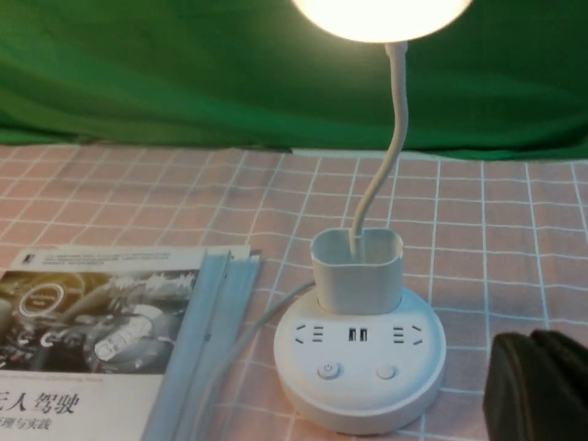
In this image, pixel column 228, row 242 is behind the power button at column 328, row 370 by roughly 0.165 m.
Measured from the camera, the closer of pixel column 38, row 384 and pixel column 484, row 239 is pixel column 38, row 384.
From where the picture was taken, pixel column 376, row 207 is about 0.579 m away.
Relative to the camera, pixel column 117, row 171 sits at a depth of 0.690 m.
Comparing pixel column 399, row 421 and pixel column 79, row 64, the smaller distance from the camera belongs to pixel column 399, row 421.
